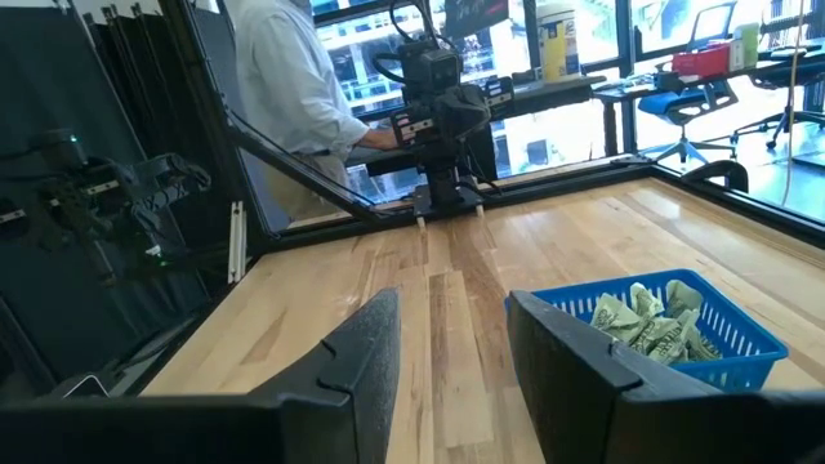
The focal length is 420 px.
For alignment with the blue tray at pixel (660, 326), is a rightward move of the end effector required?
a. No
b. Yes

b. Yes

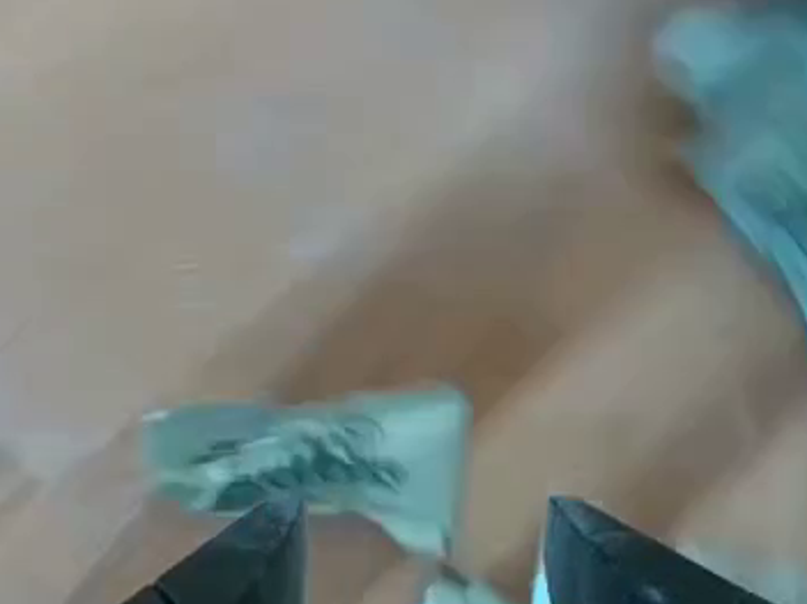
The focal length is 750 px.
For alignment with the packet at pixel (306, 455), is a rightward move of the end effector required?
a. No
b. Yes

a. No

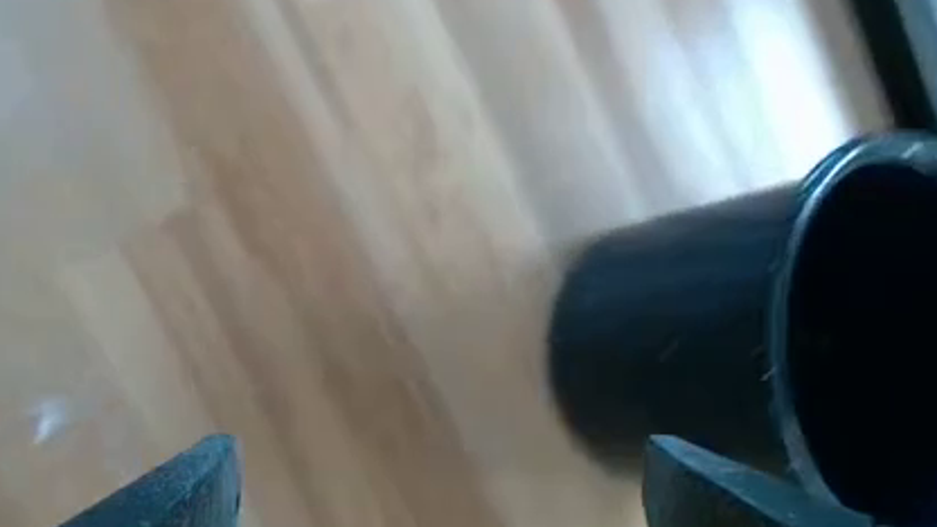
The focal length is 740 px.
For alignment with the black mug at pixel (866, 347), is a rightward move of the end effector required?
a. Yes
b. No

a. Yes

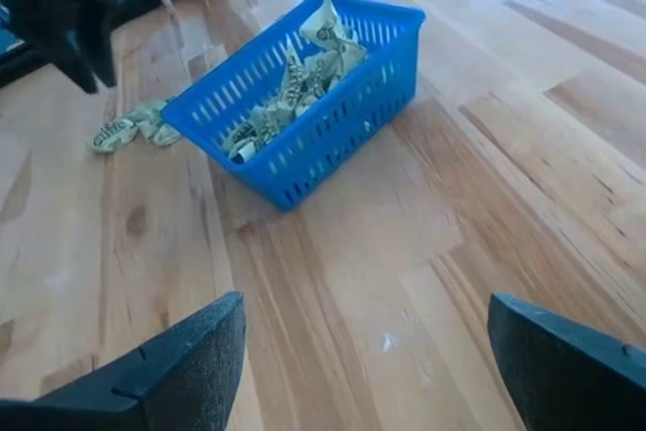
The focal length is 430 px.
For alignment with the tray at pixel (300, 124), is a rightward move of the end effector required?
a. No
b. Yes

a. No

